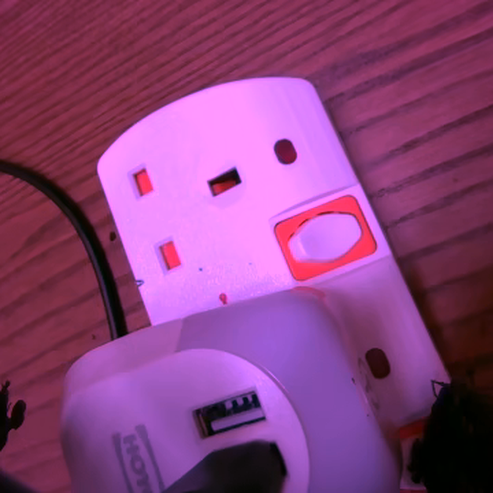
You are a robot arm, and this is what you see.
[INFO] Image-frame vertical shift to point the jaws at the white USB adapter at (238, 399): up
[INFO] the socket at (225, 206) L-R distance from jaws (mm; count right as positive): 1
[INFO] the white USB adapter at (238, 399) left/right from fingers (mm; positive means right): 3
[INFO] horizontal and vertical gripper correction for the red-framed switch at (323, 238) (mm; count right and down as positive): 25, -28
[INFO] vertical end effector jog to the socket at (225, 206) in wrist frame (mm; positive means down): -33
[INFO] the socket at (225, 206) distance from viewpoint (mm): 114
